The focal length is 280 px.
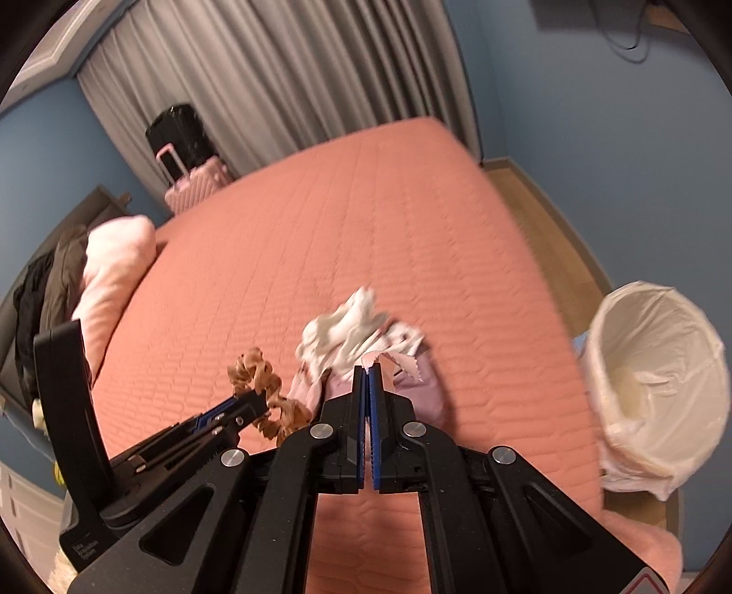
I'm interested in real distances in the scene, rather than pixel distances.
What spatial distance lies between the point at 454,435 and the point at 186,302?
25.61 inches

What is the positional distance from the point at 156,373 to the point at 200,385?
0.583 ft

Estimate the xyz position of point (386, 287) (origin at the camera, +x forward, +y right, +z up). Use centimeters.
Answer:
(40.1, 2.7, 2.6)

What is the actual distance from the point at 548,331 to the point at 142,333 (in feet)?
2.96

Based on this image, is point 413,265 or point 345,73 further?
point 345,73

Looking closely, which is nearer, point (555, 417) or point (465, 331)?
point (555, 417)

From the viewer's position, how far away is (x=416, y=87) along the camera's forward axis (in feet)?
3.84

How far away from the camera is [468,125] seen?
1.34 metres

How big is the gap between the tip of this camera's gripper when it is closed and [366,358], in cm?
14.4

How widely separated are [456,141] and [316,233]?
1.770 feet

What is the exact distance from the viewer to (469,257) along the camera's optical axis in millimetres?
388

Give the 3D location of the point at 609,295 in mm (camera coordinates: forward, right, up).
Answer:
(256, 302, 13)

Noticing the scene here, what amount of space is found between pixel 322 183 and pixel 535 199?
3.591 feet

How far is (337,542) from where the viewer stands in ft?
0.67

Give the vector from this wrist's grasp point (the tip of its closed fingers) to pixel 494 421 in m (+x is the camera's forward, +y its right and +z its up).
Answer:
(0.110, 0.123, -0.076)

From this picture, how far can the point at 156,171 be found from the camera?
154.0cm

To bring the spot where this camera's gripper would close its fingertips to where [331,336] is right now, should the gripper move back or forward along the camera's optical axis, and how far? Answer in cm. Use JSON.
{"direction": "forward", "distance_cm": 16.7}

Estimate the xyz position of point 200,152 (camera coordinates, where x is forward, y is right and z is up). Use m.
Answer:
(1.365, -1.049, 0.971)

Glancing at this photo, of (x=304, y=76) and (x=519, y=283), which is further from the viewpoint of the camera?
(x=304, y=76)

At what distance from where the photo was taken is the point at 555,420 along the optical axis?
0.712ft

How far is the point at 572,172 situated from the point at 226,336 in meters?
1.22

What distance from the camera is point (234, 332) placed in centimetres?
45.7

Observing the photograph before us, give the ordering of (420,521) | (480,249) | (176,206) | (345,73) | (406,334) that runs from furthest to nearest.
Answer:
(176,206) → (345,73) → (480,249) → (406,334) → (420,521)

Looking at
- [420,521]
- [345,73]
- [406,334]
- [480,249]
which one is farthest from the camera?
[345,73]

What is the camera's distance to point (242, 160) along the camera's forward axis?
1564 millimetres

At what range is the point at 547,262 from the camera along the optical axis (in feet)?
3.07

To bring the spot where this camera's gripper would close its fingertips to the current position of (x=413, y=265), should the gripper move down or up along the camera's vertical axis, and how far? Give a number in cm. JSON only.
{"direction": "up", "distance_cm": 9.6}
